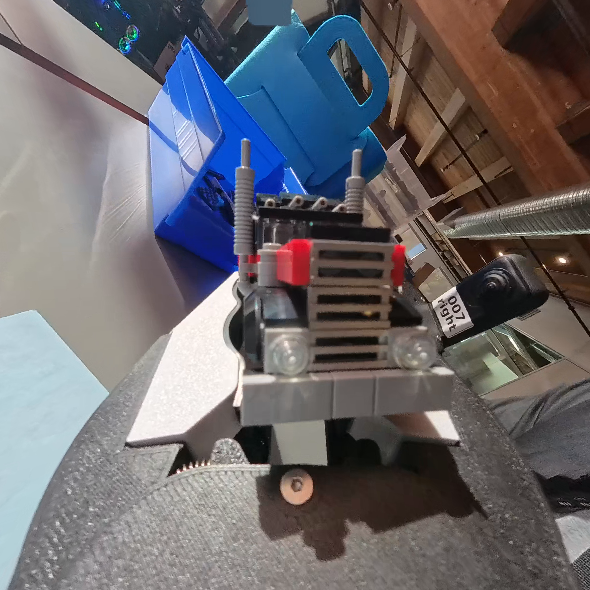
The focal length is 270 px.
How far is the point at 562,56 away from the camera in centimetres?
277.6

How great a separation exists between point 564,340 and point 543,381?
3.250 feet

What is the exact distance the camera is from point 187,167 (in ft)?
0.717

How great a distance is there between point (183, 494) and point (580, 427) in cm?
35.0

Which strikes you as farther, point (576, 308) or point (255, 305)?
point (576, 308)

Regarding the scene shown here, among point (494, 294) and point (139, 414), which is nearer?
point (139, 414)

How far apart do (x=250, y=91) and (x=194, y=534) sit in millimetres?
667

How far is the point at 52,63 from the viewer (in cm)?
26.2

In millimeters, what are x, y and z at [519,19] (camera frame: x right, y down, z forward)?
(2069, -2536, 2586)

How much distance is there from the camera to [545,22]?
107.68 inches

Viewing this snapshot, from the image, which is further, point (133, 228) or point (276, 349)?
point (133, 228)

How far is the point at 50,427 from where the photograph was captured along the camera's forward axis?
10.4cm

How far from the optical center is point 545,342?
15.139 ft

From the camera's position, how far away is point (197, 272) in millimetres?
253

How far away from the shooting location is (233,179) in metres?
0.492

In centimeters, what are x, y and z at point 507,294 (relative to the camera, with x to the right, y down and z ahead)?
(15.8, 0.0, 20.1)

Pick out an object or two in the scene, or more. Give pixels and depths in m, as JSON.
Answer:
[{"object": "lego truck", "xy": [336, 303], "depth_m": 0.058}, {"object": "blue bin", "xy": [186, 178], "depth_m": 0.212}]

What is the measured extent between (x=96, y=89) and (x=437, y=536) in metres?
0.444
